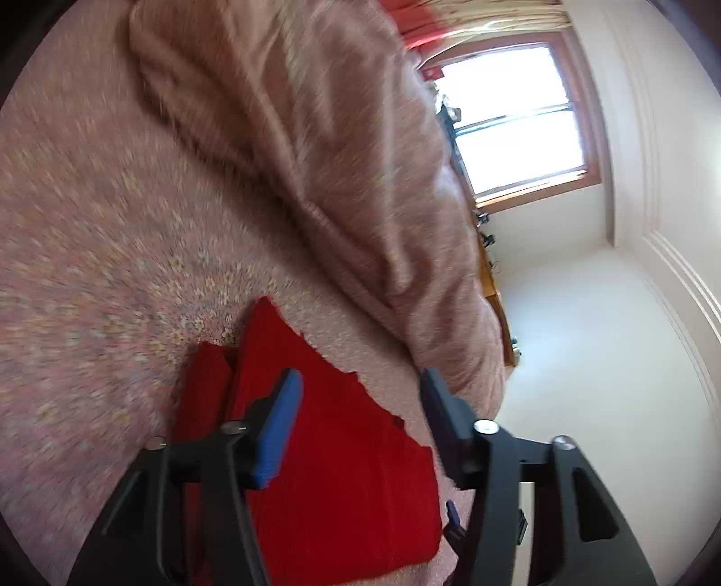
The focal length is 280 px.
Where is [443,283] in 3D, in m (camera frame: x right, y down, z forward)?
(0.101, -0.023, 0.332)

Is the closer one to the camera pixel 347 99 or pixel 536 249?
pixel 347 99

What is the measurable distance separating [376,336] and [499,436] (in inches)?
14.33

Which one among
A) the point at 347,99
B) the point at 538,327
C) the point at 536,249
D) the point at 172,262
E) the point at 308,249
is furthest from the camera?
the point at 536,249

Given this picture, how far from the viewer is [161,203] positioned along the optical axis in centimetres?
16.0

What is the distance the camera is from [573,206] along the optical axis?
2.082m

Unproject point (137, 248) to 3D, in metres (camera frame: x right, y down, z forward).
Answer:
(-0.148, -0.036, 0.137)

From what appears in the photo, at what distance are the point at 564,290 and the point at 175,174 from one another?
9.518 ft

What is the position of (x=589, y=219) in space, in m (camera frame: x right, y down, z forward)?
(2.411, -0.873, 2.099)

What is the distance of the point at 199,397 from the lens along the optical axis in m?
0.149

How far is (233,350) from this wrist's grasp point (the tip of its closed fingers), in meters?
0.115

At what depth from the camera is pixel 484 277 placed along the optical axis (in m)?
2.216

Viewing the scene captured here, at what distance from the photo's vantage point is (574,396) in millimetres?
1483

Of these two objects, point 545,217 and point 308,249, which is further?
point 545,217

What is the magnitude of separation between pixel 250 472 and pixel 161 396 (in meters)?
0.115

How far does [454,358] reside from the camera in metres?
0.451

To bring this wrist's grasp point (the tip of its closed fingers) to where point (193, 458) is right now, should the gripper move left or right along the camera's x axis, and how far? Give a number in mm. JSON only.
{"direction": "left", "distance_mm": 48}

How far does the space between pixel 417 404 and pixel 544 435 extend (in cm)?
161.9

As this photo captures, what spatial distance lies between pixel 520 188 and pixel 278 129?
2745 mm

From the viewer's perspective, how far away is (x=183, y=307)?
0.538 feet

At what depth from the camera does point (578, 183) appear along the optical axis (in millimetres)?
1912

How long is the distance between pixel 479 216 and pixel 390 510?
2515mm

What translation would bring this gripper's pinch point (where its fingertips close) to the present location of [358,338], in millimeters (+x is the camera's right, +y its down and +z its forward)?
(-3, 15, 253)

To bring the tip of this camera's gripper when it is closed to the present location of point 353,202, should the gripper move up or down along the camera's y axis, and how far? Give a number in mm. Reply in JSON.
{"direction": "up", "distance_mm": 121}

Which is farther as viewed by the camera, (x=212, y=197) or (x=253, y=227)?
(x=253, y=227)

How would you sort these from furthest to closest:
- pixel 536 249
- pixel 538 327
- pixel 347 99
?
pixel 536 249
pixel 538 327
pixel 347 99

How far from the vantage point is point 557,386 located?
1.626m
